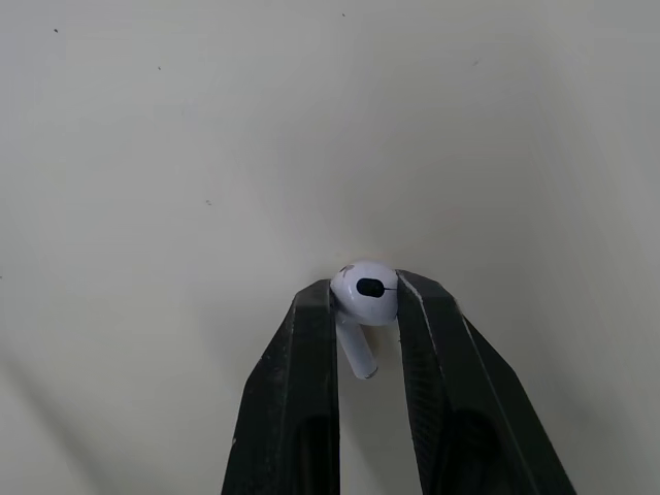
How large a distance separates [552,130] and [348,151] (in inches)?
1.98

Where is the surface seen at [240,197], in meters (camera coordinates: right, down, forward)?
(-0.024, -0.013, 0.102)

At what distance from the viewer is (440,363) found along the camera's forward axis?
6.5 cm

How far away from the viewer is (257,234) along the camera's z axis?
10.3 centimetres

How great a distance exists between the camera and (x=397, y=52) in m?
0.095

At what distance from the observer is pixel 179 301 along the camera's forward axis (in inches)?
4.20

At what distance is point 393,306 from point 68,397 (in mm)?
99

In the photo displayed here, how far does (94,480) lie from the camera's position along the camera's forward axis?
4.58 inches

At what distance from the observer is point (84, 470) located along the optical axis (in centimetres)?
11.6

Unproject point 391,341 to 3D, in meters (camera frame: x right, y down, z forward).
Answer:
(0.015, 0.024, 0.104)

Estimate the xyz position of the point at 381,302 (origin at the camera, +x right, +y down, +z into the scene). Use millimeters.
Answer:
(11, 12, 93)

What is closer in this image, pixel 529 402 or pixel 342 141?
pixel 529 402

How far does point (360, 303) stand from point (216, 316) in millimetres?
40

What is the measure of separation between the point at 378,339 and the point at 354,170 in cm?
4.4

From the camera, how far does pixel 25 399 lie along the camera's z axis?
115 mm

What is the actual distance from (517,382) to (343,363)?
5.0 centimetres

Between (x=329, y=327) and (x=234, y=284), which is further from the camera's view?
(x=234, y=284)

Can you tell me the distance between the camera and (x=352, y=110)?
0.321ft

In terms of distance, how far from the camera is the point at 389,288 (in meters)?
0.094

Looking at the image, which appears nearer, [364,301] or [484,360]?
[484,360]
